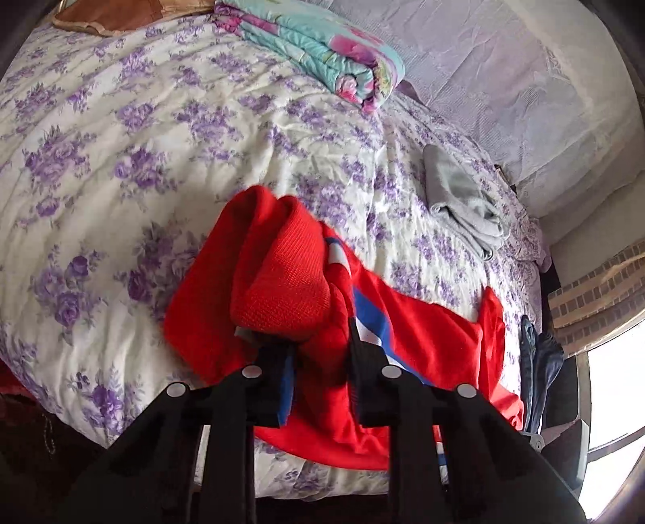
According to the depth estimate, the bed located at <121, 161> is 5.2 inches from the camera.
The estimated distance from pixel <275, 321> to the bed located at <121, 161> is 6.8 inches.
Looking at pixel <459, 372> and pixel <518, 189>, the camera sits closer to pixel <459, 372>.
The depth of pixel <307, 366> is 4.0 inches.
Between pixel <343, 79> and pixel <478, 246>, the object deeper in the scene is pixel <478, 246>.
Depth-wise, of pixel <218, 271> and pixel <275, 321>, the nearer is pixel <275, 321>.
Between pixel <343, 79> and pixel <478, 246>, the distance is 17.7 inches.
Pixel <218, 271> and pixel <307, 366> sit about 2.6 inches from each other.
